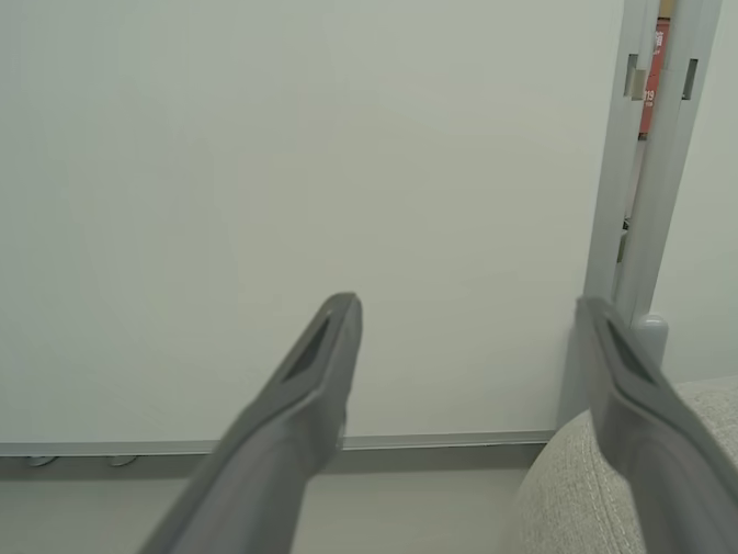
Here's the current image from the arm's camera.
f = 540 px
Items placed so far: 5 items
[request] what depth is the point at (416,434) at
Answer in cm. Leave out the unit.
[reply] 63.9
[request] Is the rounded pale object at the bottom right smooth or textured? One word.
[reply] Textured
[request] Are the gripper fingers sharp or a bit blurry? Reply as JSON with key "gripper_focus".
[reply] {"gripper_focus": "a bit blurry"}
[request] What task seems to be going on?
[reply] No clear task is visible; the open, empty gripper is just facing a plain pale panel.
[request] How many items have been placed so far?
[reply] So far, 5 items have been placed.
